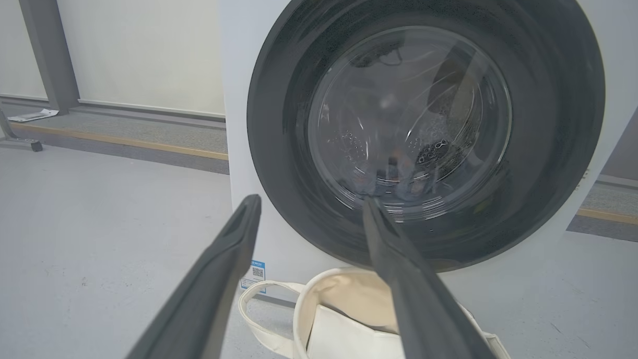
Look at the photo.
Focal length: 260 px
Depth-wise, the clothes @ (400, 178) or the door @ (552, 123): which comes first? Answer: The door sits closer.
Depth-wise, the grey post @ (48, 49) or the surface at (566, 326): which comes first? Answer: The surface at (566, 326) sits closer.
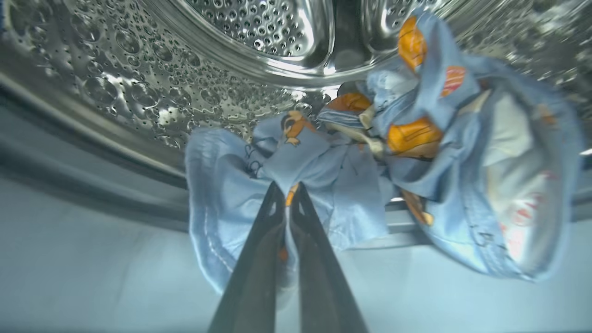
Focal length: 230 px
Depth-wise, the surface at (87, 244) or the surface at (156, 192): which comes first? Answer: The surface at (87, 244) sits closer.
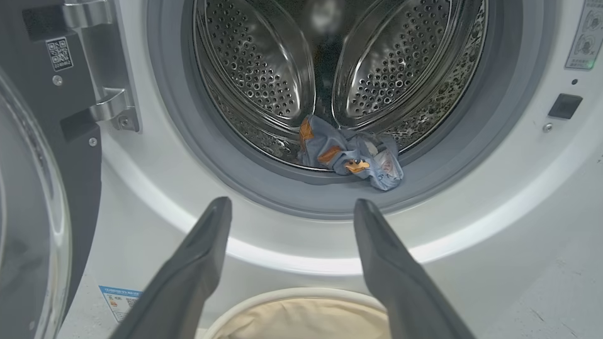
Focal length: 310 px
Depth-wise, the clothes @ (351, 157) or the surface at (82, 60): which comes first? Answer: The surface at (82, 60) sits closer.
